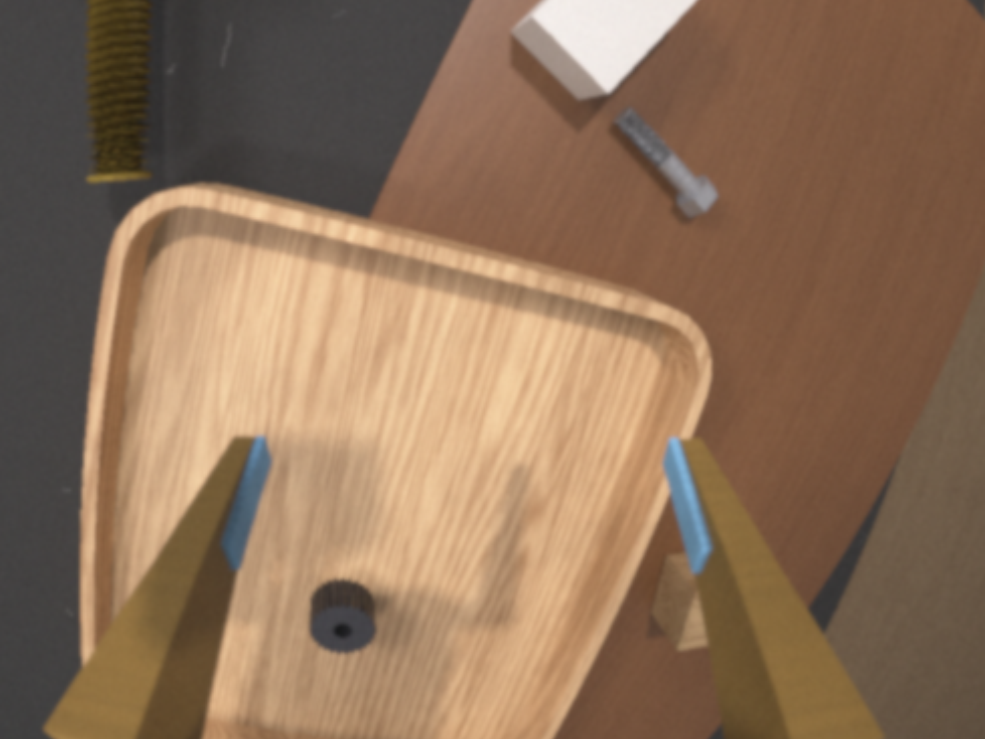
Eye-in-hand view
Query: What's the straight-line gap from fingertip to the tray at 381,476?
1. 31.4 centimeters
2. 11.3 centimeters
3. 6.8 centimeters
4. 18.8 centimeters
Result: 2
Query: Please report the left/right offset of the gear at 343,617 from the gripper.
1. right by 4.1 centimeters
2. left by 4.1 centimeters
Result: 2
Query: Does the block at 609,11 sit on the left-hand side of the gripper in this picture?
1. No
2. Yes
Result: 1
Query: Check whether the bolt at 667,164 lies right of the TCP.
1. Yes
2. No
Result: 1
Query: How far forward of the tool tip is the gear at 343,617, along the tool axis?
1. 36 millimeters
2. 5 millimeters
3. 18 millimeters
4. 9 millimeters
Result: 1
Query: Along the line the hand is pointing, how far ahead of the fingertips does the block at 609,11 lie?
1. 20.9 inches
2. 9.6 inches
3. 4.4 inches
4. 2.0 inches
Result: 3
